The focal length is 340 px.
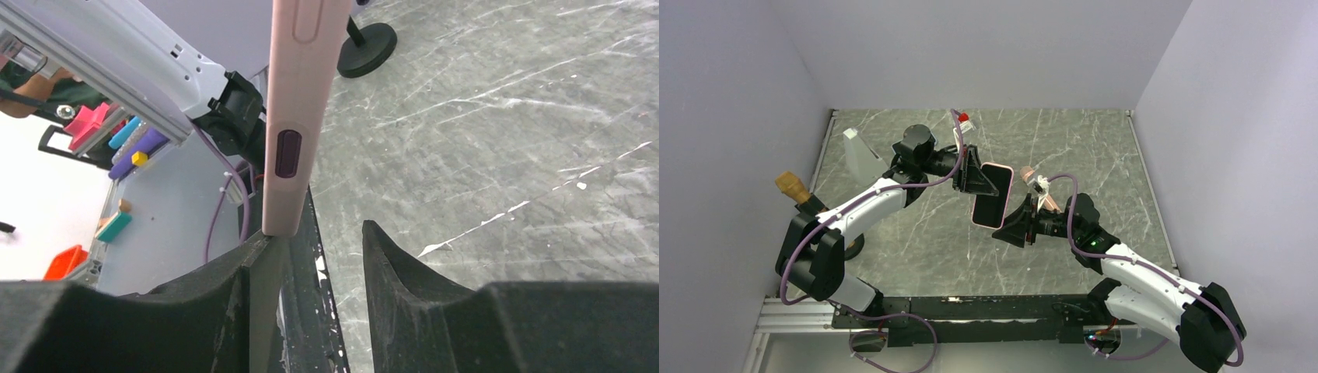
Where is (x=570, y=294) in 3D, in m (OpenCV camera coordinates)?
(0.023, 0.011, 0.033)

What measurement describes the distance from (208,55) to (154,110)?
17.3 centimetres

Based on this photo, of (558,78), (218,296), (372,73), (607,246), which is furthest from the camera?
(372,73)

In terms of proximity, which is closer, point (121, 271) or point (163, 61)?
point (163, 61)

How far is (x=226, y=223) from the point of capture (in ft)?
1.725

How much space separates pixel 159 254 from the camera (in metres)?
0.592

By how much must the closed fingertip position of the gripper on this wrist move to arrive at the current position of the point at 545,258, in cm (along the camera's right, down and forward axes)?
(17.7, 4.2, 12.2)

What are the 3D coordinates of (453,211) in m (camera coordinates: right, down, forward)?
(0.118, 0.026, 0.336)

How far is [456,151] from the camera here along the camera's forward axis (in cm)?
36.9

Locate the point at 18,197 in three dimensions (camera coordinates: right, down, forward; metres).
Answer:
(-2.047, 0.082, 2.151)

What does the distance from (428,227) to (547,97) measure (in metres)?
0.181

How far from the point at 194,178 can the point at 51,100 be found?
904 millimetres

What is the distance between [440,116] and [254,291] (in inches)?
14.31

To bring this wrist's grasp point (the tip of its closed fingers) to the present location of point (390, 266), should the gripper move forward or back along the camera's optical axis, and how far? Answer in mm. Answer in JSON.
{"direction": "back", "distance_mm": 58}

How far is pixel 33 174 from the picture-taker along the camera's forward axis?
88.76 inches

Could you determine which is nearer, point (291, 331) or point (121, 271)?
point (291, 331)

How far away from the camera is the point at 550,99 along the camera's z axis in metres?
0.340

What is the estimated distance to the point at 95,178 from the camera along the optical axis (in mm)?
2532

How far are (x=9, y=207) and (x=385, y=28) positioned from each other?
2671mm

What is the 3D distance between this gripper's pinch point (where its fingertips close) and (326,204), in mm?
286

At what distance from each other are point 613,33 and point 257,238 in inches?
16.49

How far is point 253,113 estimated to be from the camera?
0.451 metres

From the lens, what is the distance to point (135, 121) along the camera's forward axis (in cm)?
93.5

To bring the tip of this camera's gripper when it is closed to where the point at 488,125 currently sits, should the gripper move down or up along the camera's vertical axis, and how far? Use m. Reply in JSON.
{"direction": "up", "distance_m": 0.083}

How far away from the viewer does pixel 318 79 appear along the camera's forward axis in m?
0.062

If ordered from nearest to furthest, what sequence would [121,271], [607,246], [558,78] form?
[607,246] → [558,78] → [121,271]

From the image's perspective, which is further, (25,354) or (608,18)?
(608,18)
